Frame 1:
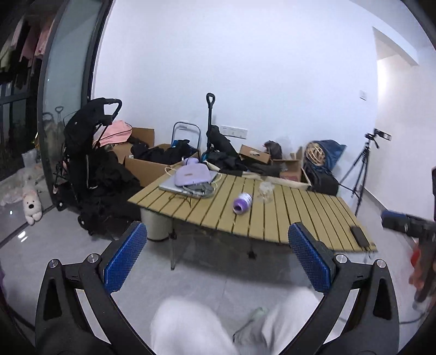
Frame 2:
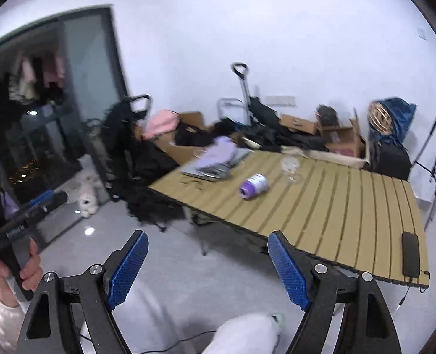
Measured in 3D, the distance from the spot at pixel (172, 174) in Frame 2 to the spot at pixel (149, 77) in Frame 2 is 1.55 metres.
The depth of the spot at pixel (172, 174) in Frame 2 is 0.92 metres.
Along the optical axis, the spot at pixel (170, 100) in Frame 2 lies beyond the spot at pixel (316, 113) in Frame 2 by 0.90 metres.
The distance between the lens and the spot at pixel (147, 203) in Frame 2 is 1.15 metres.
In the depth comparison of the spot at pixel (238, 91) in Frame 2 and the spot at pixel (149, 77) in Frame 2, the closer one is the spot at pixel (238, 91) in Frame 2.
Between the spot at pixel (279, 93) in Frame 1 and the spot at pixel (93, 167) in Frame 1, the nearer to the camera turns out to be the spot at pixel (93, 167) in Frame 1.
